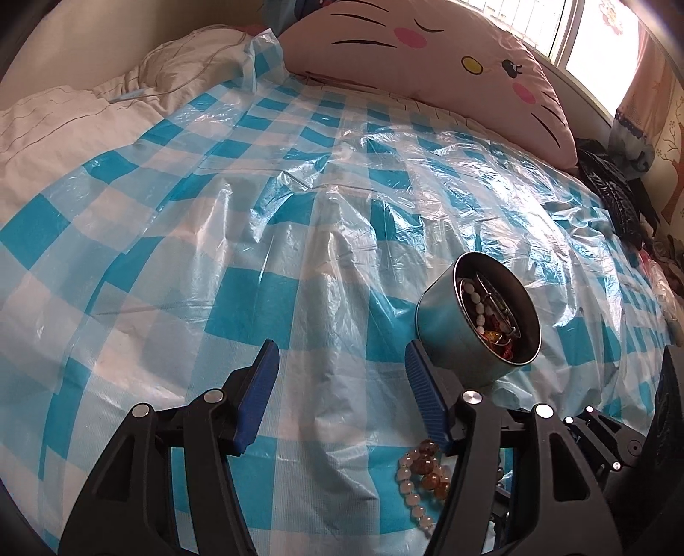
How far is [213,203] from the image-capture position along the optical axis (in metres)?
0.20

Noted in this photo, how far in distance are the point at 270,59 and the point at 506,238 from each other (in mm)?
602

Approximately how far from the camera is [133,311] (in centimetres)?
12.4

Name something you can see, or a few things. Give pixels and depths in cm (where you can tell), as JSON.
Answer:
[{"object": "bead bracelets", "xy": [421, 466]}, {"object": "large pink cat-face cushion", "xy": [426, 63], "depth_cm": 53.6}, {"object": "cream quilt", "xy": [54, 125]}, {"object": "tin", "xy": [453, 334], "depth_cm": 15.7}]

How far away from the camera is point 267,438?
12.2 centimetres

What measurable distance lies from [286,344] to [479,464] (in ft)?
0.45

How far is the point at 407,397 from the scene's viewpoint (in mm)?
153

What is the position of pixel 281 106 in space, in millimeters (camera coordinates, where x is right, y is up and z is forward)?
(-117, 346, 439)

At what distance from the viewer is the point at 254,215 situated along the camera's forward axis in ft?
0.71

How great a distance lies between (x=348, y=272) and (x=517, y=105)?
83.6cm

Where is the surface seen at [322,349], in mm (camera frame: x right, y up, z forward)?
(-10, -44, 159)

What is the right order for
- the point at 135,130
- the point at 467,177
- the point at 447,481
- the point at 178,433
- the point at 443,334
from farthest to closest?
the point at 467,177 > the point at 135,130 > the point at 443,334 > the point at 447,481 > the point at 178,433

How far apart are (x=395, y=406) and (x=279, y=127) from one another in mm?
417

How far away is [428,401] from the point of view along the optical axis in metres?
0.08

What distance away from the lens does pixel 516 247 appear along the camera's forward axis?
283mm

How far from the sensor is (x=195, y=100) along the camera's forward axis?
296mm

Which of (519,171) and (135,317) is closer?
(135,317)

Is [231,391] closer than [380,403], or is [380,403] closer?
[231,391]
